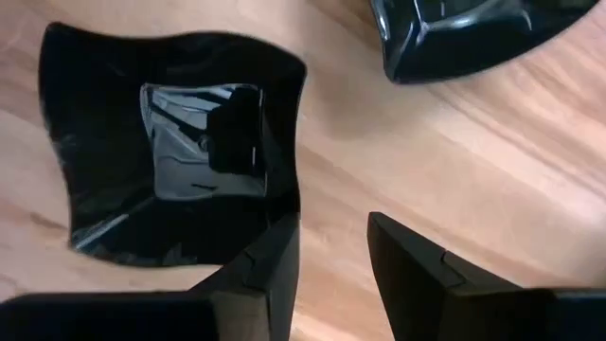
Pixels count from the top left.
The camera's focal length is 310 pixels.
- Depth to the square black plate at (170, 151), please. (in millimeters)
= 145
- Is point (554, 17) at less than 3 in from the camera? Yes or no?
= no
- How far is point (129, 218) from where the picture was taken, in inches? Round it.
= 6
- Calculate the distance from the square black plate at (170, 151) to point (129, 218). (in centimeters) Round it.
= 4
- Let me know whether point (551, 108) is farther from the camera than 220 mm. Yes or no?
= no
